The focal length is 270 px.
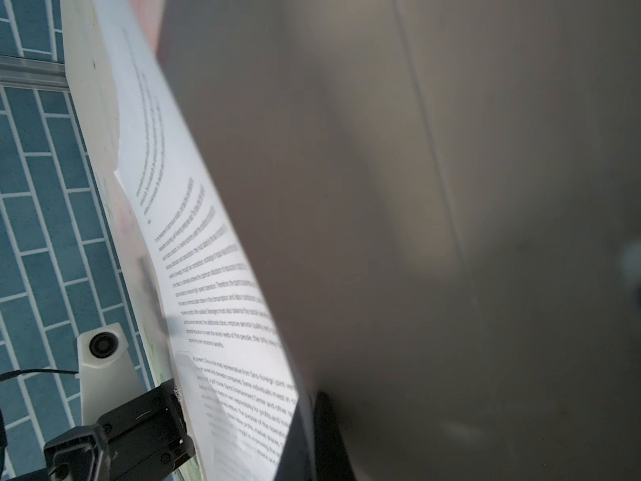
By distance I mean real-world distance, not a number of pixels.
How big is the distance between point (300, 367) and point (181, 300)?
0.127 metres

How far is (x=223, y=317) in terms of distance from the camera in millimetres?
130

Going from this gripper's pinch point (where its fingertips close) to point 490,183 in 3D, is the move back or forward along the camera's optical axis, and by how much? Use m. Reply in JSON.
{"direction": "back", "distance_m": 0.044}

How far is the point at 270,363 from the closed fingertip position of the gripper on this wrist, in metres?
0.026

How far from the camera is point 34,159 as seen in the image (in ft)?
1.497

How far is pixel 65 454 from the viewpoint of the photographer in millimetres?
168

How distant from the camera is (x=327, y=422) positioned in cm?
7.6

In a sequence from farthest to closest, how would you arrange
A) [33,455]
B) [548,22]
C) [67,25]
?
[33,455] → [67,25] → [548,22]

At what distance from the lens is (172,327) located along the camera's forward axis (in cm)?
22.1

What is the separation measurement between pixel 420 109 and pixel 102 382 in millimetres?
296

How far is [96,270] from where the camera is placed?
49.8cm

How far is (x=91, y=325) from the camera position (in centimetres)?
48.5

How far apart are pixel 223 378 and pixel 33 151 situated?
0.586m

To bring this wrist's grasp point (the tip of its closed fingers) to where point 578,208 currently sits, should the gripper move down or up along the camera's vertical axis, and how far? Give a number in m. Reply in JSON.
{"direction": "up", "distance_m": 0.059}

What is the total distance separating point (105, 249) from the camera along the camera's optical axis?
0.511m

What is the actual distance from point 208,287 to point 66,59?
486 millimetres

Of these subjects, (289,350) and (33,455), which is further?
(33,455)

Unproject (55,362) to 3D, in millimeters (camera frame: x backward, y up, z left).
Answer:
(-445, -201, 468)

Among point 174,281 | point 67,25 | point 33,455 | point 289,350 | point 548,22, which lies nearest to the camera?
point 548,22

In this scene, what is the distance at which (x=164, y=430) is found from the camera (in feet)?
0.720

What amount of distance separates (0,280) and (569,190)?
0.674 metres

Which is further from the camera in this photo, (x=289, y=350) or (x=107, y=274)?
(x=107, y=274)

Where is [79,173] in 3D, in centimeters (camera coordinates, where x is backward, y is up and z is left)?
(-49.7, 11.9, 45.8)

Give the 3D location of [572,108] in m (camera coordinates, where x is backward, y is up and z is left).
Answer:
(-0.040, 0.017, -0.035)

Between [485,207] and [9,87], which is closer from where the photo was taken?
[485,207]

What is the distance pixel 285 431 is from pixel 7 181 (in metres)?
0.623

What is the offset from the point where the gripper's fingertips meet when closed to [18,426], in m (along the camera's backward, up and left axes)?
(-0.316, -0.230, 0.492)
